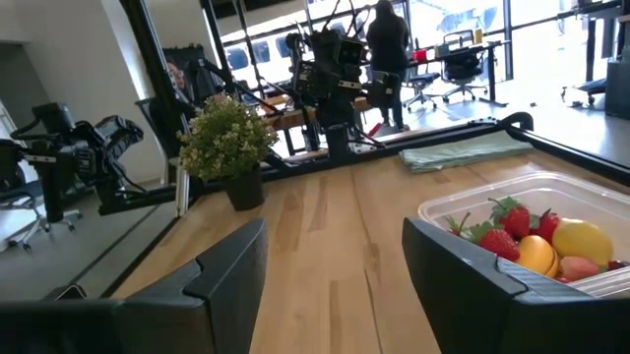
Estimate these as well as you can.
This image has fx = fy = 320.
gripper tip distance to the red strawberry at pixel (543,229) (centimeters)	33.2
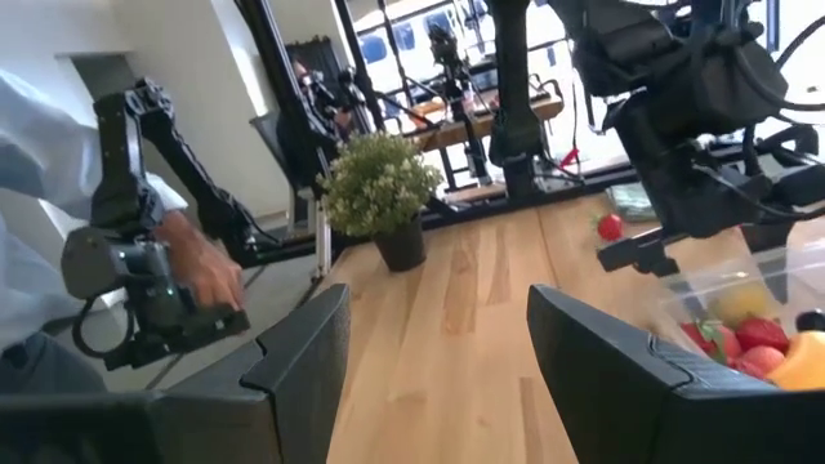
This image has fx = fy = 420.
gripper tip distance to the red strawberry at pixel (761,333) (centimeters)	33.5
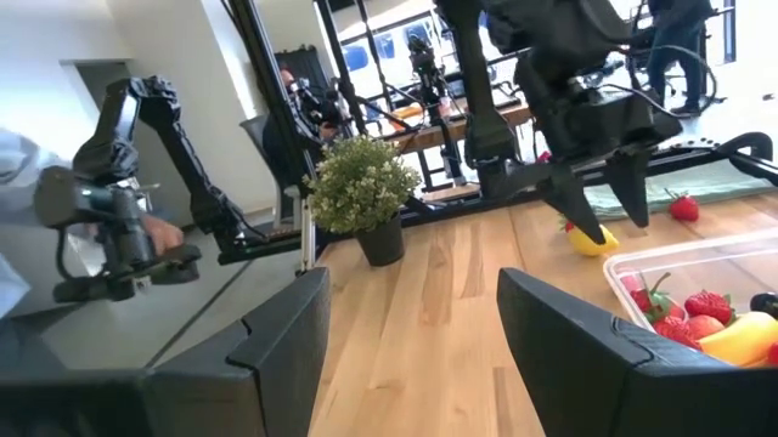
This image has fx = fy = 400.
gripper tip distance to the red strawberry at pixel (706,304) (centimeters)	36.0
